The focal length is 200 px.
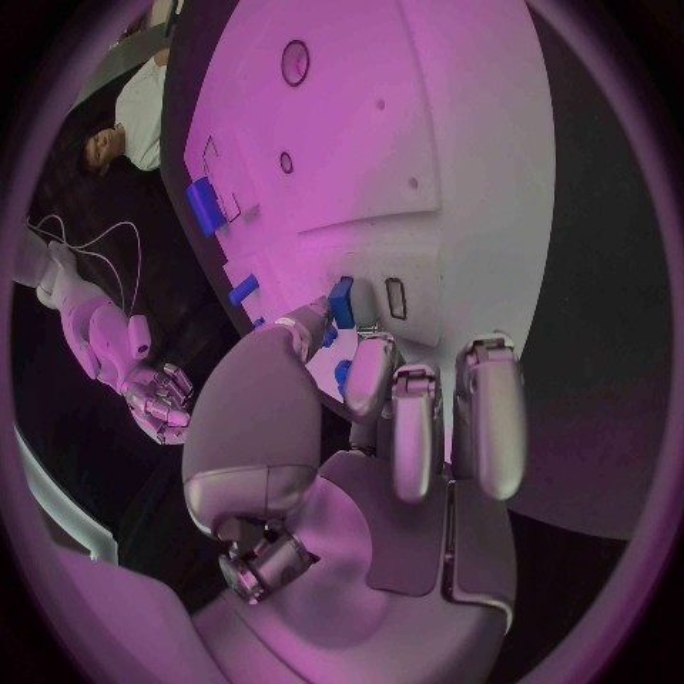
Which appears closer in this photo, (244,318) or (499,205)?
(499,205)

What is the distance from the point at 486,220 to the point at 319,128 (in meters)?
0.092

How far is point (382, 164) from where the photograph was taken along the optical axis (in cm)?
7.5

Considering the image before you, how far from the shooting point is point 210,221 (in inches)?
7.47

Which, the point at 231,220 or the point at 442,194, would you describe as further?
the point at 231,220

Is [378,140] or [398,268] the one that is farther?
[398,268]

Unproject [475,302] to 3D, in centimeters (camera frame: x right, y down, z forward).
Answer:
(7.1, -1.8, 9.1)

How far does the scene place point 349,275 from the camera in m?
0.130

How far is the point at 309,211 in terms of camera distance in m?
0.118

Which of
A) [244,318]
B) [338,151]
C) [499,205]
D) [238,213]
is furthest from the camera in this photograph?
[244,318]

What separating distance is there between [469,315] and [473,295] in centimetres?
1.1

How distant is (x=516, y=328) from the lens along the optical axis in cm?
8.0

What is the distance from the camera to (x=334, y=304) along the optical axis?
12.4cm

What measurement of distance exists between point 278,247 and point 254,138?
0.275 feet

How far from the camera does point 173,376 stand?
0.248m

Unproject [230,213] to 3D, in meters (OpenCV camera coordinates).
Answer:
(-0.115, -0.104, 0.156)

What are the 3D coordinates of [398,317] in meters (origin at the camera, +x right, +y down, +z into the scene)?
(0.034, -0.014, 0.123)

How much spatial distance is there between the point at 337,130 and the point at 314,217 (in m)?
0.050

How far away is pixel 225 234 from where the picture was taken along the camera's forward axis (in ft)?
0.769

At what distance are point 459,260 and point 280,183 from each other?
0.411 feet

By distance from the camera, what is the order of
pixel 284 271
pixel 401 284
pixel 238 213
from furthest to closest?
pixel 284 271 > pixel 238 213 > pixel 401 284

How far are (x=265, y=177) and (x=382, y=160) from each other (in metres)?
0.107

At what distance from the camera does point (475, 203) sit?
0.065 meters
